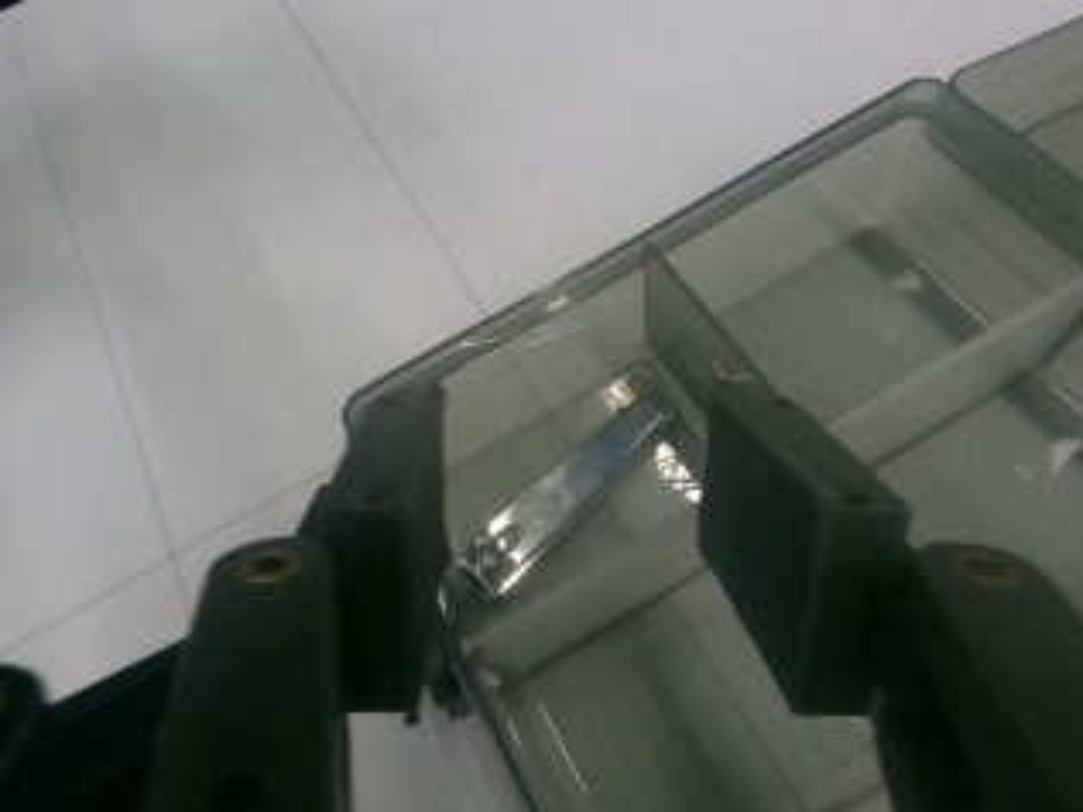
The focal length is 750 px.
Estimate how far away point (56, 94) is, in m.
0.258
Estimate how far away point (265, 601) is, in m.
0.066
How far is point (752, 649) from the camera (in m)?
0.142
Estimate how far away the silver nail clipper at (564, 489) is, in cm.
16.4
